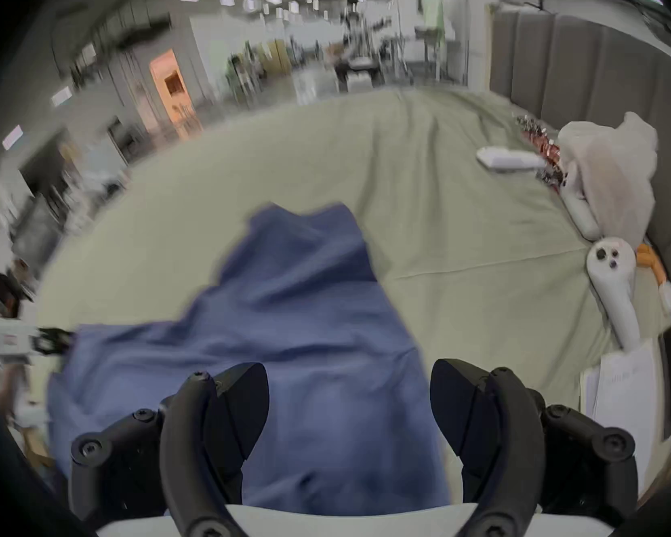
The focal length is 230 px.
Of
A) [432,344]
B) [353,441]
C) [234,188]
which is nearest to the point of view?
[353,441]

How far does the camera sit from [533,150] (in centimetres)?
27.7

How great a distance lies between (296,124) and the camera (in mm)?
513

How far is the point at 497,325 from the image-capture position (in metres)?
0.157

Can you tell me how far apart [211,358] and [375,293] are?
0.164m

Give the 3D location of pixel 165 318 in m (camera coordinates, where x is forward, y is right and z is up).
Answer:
(0.225, -0.206, -0.061)

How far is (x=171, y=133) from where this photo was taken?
12.950 feet

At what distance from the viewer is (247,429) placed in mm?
80

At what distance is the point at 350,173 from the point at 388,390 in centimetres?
28.3

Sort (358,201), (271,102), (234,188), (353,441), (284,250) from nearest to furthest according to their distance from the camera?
(353,441) < (284,250) < (358,201) < (234,188) < (271,102)

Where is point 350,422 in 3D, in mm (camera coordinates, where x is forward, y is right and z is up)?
(140, 9, -109)

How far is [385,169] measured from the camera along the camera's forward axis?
1.011ft

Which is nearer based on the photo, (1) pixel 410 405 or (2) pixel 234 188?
(1) pixel 410 405

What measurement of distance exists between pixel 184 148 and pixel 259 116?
32.8 cm

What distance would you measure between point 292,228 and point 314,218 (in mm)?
29

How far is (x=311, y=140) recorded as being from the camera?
16.66 inches

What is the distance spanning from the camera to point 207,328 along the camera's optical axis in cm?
20.4

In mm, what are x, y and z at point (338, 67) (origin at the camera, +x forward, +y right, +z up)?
(2667, -25, 3112)

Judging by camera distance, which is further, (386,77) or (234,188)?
(386,77)

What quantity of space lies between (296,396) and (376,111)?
0.589 meters

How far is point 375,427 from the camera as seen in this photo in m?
0.135

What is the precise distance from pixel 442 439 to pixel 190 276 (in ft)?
1.017

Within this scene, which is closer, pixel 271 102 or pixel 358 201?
pixel 358 201
